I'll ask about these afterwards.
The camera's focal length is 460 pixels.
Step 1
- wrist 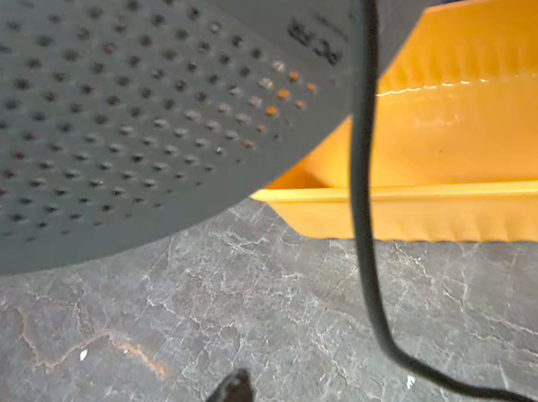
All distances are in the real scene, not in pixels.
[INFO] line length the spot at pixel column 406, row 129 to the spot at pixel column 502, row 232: 13.0 cm
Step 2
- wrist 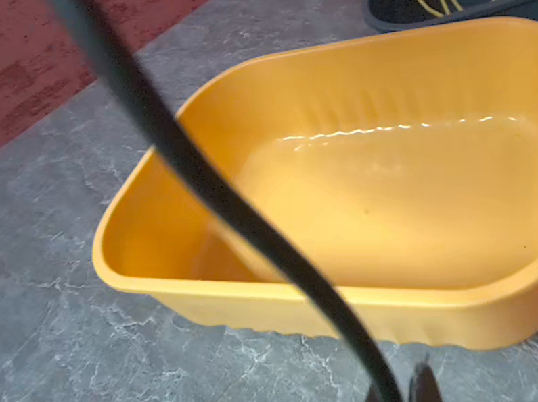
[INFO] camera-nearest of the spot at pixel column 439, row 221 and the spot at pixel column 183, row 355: The spot at pixel column 439, row 221
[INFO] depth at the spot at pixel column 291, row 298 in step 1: 31.1 cm
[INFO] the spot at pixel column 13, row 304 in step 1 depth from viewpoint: 47.1 cm
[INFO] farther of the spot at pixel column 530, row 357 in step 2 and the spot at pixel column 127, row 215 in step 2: The spot at pixel column 127, row 215 in step 2
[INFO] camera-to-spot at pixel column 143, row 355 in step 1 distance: 35.4 cm
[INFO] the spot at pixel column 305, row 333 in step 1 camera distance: 29.1 cm
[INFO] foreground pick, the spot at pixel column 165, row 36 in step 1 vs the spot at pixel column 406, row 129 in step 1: The spot at pixel column 165, row 36 in step 1
